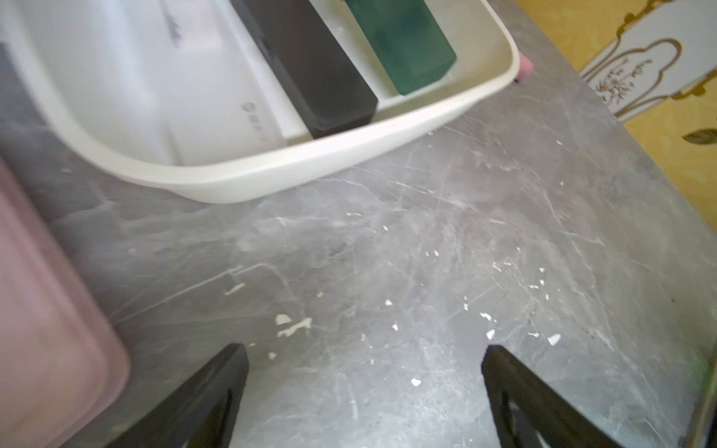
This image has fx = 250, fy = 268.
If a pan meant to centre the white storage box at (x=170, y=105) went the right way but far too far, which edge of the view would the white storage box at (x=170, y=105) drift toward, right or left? Right
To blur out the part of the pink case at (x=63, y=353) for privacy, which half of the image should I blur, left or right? Left
